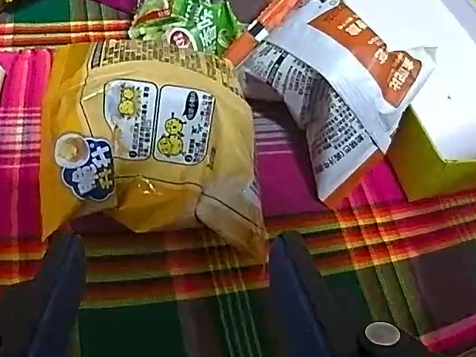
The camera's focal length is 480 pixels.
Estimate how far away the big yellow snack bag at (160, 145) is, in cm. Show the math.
Actual span ≈ 7.4 cm
Edges: (42, 132), (252, 156)
Apparent span = √((252 - 42)² + (156 - 132)²) = 211 px
Distance = focal length × actual span / apparent span = 480 × 7.4 / 211 = 16.8 cm
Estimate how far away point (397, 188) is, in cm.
21.7
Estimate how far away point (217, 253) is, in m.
0.183
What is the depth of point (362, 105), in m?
0.183
